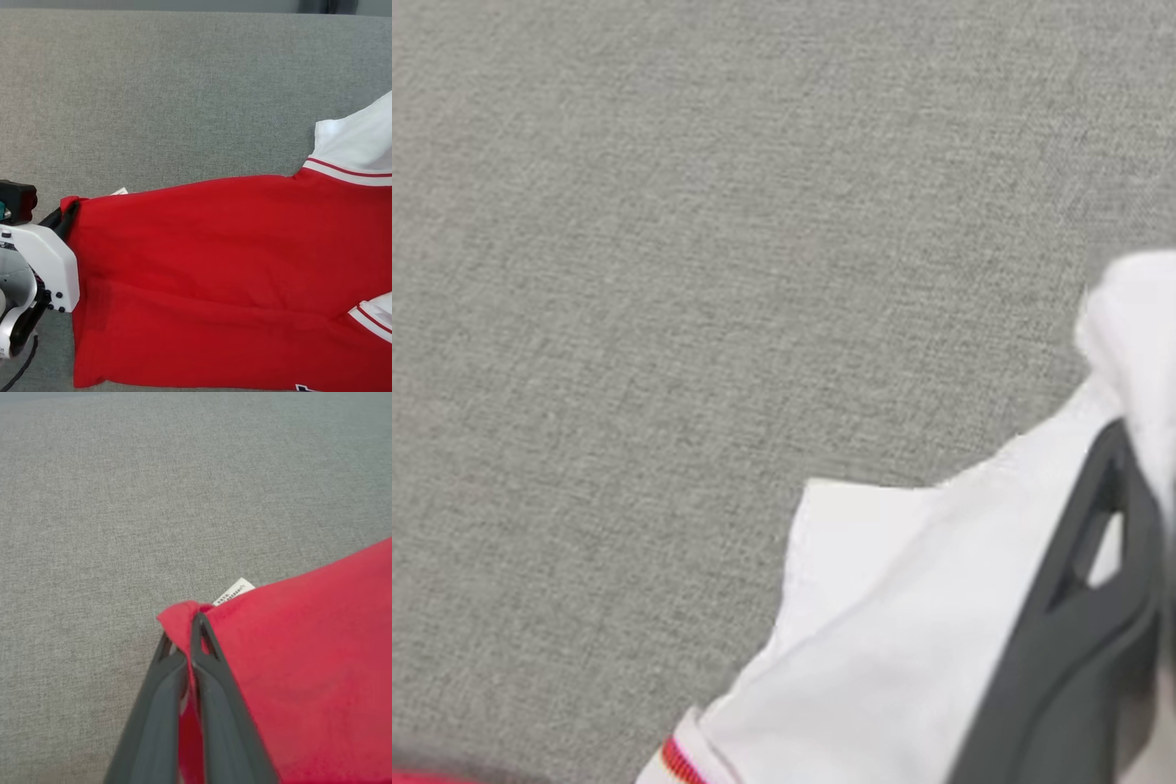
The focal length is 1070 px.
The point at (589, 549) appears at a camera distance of 26 centimeters.
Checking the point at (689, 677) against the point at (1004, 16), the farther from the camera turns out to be the point at (1004, 16).
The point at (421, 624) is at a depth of 27 centimeters.
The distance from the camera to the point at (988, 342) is 23 centimeters.
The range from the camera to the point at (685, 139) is 31 centimeters.
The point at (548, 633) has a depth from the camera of 25 centimeters.
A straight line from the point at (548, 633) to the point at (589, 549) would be 2 centimeters long.
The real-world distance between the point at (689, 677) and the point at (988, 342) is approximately 9 centimeters.
